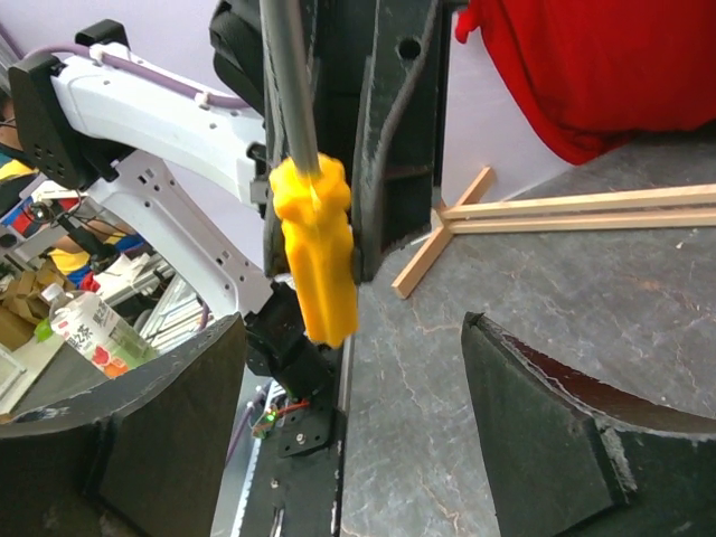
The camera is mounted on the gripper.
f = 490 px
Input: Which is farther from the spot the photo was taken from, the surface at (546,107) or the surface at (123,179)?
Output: surface at (546,107)
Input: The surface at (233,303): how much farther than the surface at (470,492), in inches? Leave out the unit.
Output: 4.2
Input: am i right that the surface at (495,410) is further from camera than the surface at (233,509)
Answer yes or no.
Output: no
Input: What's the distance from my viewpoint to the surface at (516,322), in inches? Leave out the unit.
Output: 20.1
